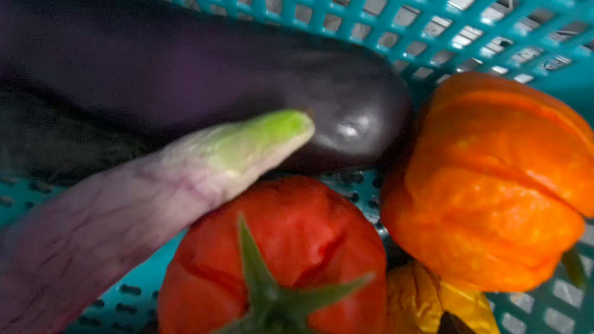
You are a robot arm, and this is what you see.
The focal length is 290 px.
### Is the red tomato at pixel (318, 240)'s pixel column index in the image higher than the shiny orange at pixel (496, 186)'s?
no

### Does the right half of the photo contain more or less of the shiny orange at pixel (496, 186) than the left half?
more

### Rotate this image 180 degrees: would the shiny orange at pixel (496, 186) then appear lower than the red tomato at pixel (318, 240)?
yes

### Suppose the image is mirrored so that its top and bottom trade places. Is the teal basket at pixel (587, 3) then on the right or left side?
right

